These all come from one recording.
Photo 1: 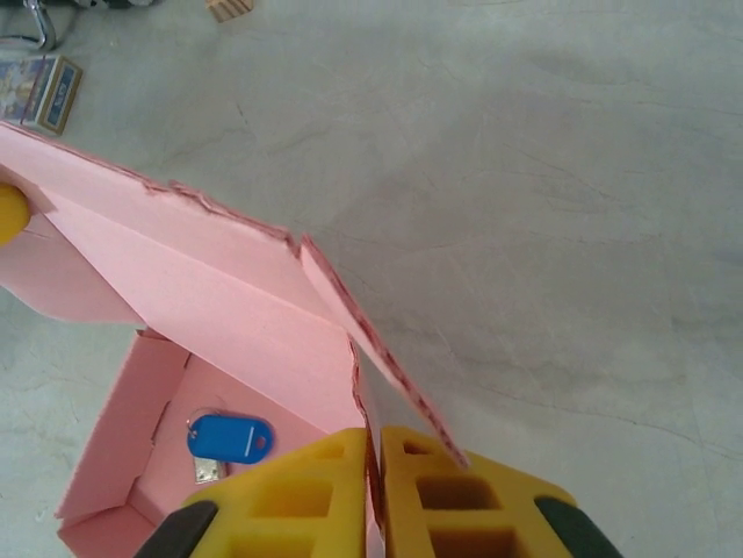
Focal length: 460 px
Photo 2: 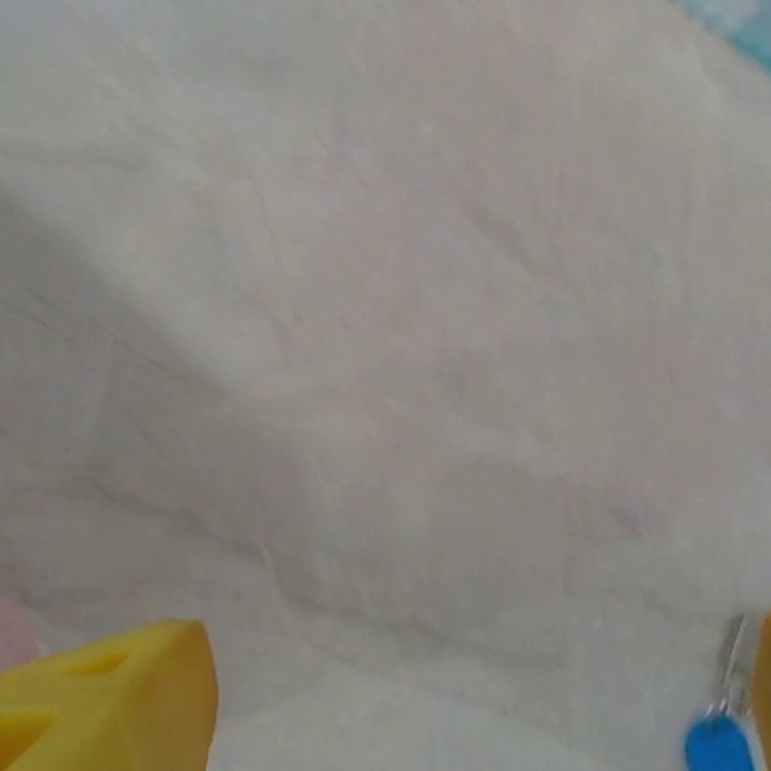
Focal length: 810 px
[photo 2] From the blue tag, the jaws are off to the left as seen in the photo.
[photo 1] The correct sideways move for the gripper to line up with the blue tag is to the left.
